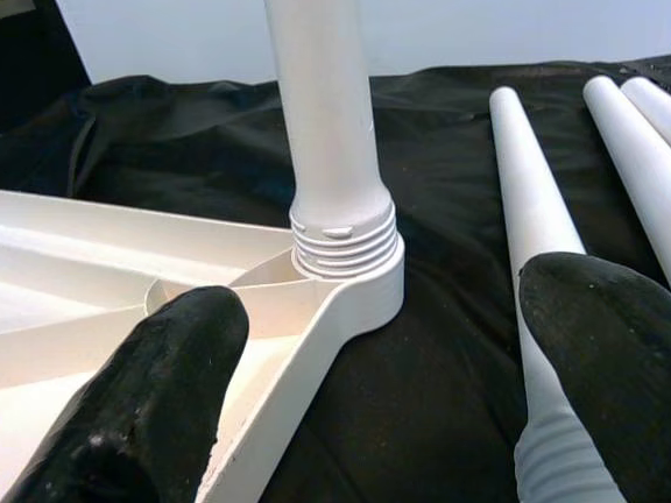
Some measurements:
(1) Find the depth of the point at (409,459). Answer in millimetres. Answer in a sentence.
Solution: It's 182mm away.
(2) Range to the point at (661,405)? Answer in millimetres. Answer in a sentence.
Solution: I'd estimate 65mm.
(3) Between the point at (117,368) and the point at (666,302), how far is it? Answer in millimetres. Answer in a sentence.
Solution: That's roughly 83mm.
(4) Depth estimate for the point at (436,11), please. Answer in millimetres. Answer in a sentence.
Solution: The depth is 512mm.
(5) How much is the distance from the point at (492,226) to the point at (436,11)? Answer in millimetres. Tell me briefly.
Solution: About 333mm, straight-line.
